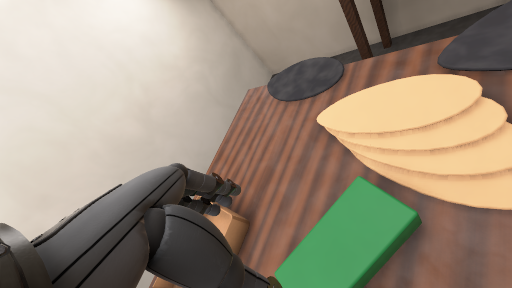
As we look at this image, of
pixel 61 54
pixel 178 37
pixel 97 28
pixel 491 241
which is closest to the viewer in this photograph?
pixel 491 241

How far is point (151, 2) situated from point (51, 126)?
1.079 metres

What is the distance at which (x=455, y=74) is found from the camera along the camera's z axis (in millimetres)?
301

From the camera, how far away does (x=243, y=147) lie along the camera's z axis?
1.933ft

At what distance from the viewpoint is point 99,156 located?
1.238m

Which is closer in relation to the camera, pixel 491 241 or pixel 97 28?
pixel 491 241

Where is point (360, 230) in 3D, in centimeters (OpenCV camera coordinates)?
(13.5, 11.2, 24.1)

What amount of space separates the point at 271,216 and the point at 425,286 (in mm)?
245

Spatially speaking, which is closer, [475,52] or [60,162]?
[475,52]

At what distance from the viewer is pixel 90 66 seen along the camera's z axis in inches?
46.64

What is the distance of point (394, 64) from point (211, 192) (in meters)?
0.445

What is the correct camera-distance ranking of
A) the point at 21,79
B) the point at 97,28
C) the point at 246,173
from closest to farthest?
the point at 246,173 < the point at 21,79 < the point at 97,28

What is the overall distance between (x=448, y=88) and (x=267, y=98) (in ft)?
1.451

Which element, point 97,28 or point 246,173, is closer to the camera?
point 246,173

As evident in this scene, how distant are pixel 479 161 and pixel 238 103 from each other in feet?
6.047

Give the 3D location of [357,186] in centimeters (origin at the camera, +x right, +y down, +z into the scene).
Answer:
(14.6, 6.1, 26.9)

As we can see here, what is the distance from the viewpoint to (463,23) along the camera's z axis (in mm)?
1085

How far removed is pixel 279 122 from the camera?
1.748 ft

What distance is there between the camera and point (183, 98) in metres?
1.579

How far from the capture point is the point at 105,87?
1.239m

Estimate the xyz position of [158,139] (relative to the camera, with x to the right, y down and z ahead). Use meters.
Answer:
(-0.768, -0.035, 1.469)

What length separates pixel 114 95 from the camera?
1.272 m

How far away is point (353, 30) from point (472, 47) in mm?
832
